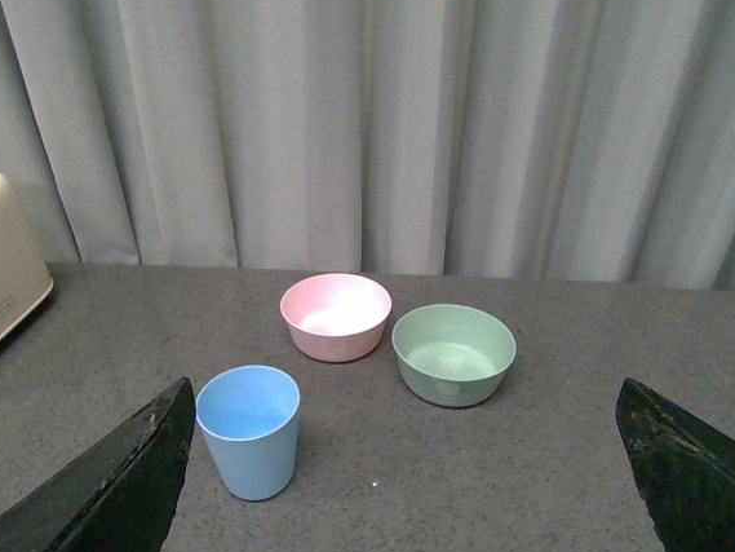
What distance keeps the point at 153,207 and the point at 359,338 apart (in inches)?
13.86

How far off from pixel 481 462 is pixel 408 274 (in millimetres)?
326

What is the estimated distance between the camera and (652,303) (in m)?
0.650

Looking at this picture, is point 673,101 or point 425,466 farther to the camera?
point 673,101

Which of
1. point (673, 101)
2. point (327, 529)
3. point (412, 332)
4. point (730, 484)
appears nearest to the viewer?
point (730, 484)

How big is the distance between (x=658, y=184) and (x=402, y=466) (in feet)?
1.575

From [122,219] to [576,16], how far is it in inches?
23.99

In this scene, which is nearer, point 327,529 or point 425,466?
point 327,529

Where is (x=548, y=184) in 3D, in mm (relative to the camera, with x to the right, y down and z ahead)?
(235, -119, 675)

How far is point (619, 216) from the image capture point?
0.659 m

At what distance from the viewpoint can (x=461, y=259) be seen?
726 millimetres

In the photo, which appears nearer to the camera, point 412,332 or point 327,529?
point 327,529

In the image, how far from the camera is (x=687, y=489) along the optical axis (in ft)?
0.271

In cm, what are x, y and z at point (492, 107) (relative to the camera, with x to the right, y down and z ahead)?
(15.1, -20.2, 62.2)

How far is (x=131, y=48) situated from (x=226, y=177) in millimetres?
178

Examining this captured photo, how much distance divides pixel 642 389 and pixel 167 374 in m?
0.504

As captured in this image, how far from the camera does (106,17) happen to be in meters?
0.559

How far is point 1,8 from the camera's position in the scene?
1.746ft

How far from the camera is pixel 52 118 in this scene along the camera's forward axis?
1.903 feet

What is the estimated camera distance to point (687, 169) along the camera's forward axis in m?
0.652

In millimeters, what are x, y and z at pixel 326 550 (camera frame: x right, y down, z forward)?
(-29, 195, 363)

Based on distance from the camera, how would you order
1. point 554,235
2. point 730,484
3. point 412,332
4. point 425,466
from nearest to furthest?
point 730,484
point 425,466
point 412,332
point 554,235

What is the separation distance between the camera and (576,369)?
1.760 feet
